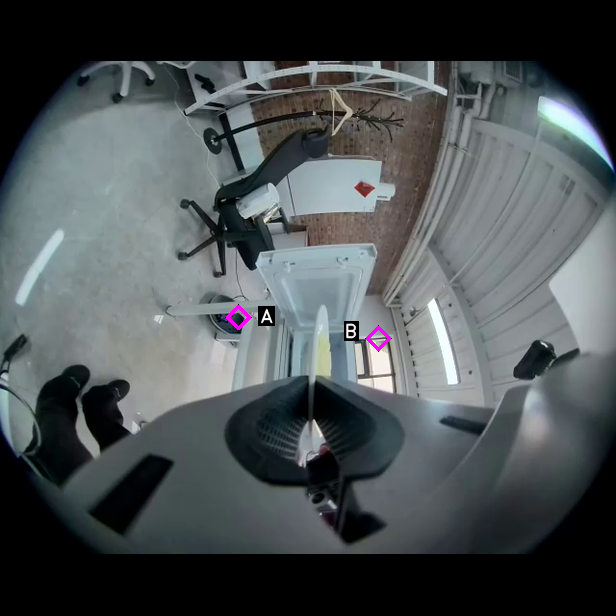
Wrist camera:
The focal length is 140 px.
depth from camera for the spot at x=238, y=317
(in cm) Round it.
118
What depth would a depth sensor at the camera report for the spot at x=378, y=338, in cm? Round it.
325
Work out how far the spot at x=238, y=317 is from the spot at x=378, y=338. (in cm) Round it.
316
